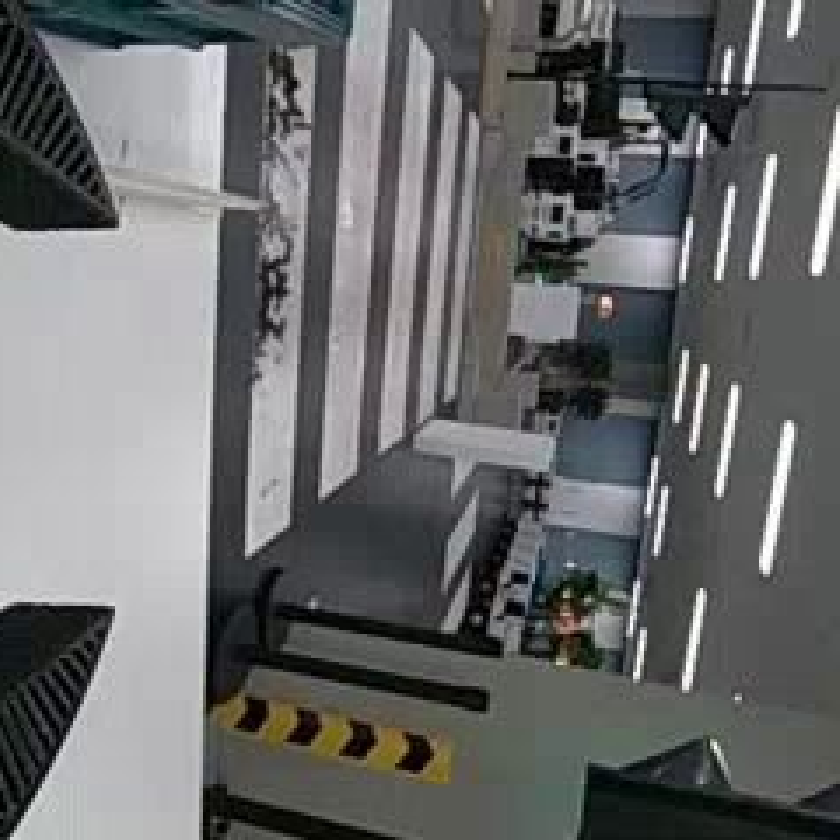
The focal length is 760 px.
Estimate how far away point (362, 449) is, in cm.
388.4
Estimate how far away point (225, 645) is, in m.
2.478
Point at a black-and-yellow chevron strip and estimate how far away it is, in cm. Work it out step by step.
Location: (393, 750)
Opposite edges: (222, 708), (449, 765)
Size in the image = sqrt((449 - 222)^2 + (765 - 708)^2) = 234 px
True size ≈ 77.8 cm
Distance = focal length * true size / size in the image = 760 * 77.8 / 234 = 252.7 cm
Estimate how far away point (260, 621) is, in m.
2.823
